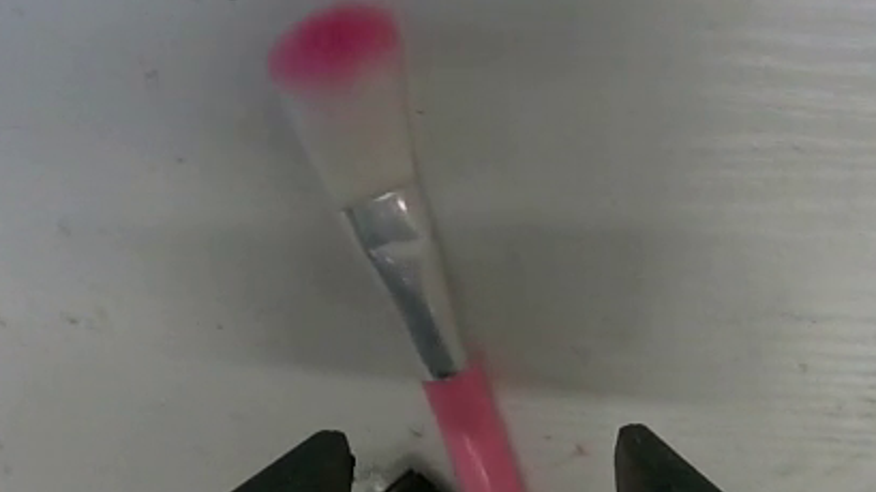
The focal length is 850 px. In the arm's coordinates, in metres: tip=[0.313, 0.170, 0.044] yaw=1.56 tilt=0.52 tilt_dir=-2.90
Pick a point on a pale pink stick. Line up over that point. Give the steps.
Pale pink stick: at (461, 398)
Where the gripper would land: (493, 412)
Gap right in the image: about -0.006 m
Gap up in the image: about 0.004 m
Image right, in the arm's axes = (cos(yaw), sin(yaw)) = (cos(1.56), sin(1.56)) = (0.011, 1.000)
Image up, in the arm's axes = (-sin(yaw), cos(yaw)) = (-1.000, 0.011)
Move = gap right * image right + gap up * image up = -0.006 * (0.011, 1.000) + 0.004 * (-1.000, 0.011) = (-0.004, -0.006) m
New position = tip + move = (0.313, 0.170) + (-0.004, -0.006) = (0.309, 0.164) m
Length of the move = sqrt((-0.004)^2 + (-0.006)^2) = 0.007 m
Lined up before the move (within 0.02 m)? 0.007 < 0.02, so yes
